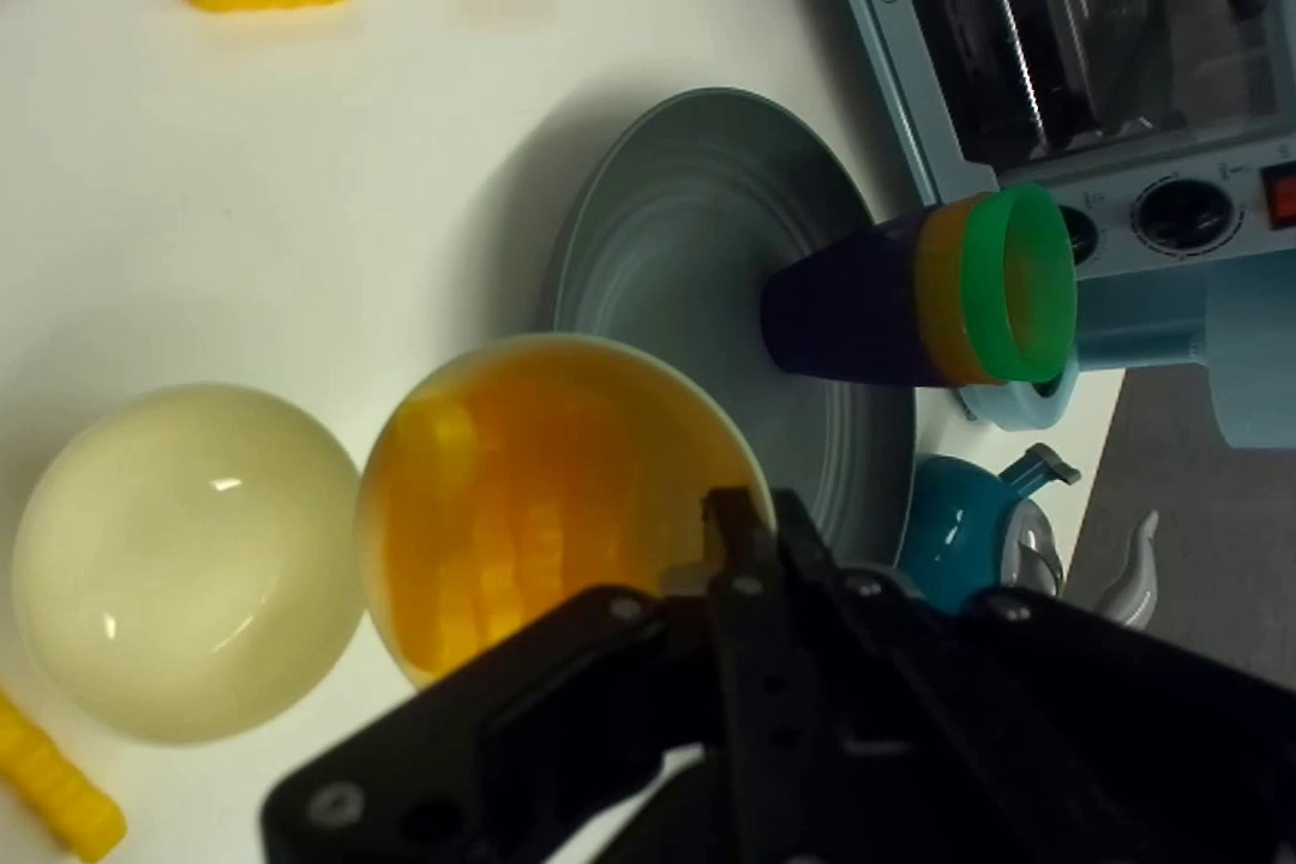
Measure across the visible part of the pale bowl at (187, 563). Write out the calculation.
Physical size ≈ 8.2 cm
Edge pixels: (177, 386), (194, 745)
Apparent size = sqrt((194 - 177)^2 + (745 - 386)^2) = 359 px
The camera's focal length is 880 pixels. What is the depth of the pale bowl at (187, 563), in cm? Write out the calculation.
Distance from the camera = focal length * physical size / apparent size = 880 * 8.2 / 359 = 20.1 cm
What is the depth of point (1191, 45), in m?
0.40
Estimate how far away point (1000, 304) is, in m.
0.33
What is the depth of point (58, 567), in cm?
19.0
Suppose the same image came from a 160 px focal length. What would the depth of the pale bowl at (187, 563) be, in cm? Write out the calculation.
Distance from the camera = focal length * physical size / apparent size = 160 * 8.2 / 359 = 3.7 cm
